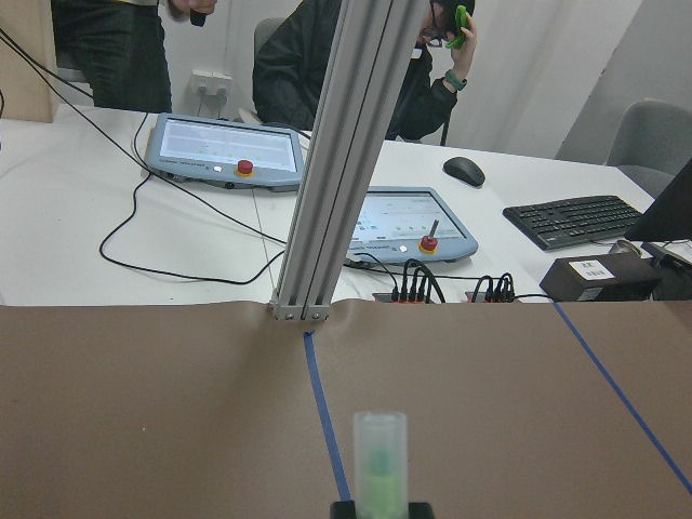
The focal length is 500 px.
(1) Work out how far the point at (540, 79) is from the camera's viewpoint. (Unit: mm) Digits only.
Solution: 2307
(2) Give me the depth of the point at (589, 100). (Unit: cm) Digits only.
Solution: 208.7
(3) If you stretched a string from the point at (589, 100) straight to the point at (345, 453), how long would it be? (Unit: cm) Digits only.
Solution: 208.4
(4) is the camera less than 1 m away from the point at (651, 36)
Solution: Nope
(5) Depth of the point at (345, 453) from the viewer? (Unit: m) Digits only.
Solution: 0.482
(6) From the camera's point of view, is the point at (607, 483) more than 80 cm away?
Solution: Nope
